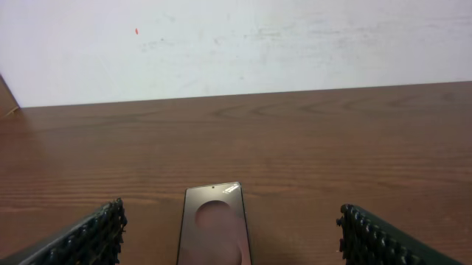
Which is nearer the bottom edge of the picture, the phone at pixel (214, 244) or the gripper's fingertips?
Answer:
The phone at pixel (214, 244).
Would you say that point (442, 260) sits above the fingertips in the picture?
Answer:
No.
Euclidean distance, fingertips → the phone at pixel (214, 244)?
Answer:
Approx. 18.9 centimetres.
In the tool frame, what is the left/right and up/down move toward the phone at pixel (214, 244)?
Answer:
Left 2.5 centimetres, down 15.2 centimetres.
